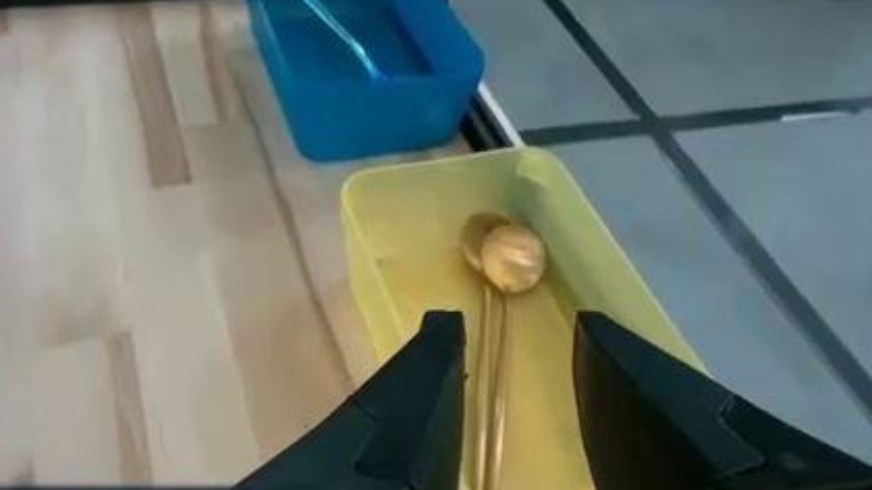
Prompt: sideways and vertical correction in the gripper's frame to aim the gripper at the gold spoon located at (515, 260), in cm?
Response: right 1.6 and down 9.5

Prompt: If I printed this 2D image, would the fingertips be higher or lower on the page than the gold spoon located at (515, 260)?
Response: lower

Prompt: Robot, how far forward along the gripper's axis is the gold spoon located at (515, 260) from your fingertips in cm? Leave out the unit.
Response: 25.8

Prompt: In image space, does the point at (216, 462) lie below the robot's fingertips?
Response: yes

